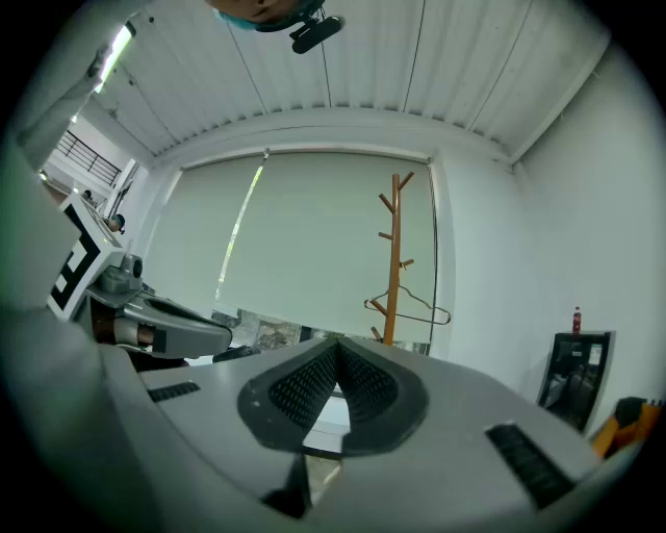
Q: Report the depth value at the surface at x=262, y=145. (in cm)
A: 149.4 centimeters
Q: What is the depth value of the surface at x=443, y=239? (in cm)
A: 105.6 centimeters
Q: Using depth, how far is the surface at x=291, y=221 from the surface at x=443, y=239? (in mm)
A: 1230 millimeters
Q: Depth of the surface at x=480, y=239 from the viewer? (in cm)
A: 89.0 centimeters
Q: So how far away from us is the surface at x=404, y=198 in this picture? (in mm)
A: 1257 millimeters
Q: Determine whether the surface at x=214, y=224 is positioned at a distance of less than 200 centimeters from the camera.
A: Yes
